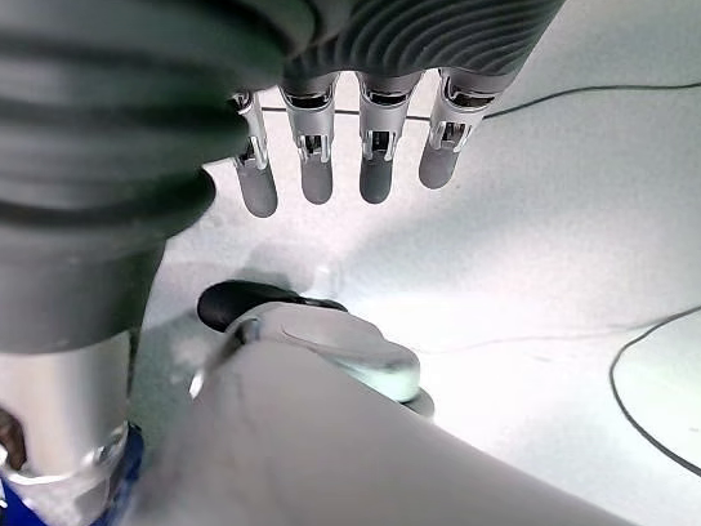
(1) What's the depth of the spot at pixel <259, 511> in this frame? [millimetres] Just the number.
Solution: 99
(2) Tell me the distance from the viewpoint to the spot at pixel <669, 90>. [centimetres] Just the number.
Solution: 64.1
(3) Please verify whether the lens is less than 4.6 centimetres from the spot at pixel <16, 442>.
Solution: no
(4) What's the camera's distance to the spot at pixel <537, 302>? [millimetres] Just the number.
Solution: 594
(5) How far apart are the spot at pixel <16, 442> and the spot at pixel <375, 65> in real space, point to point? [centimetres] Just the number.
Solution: 8.8
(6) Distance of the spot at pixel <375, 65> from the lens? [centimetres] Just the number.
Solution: 8.1
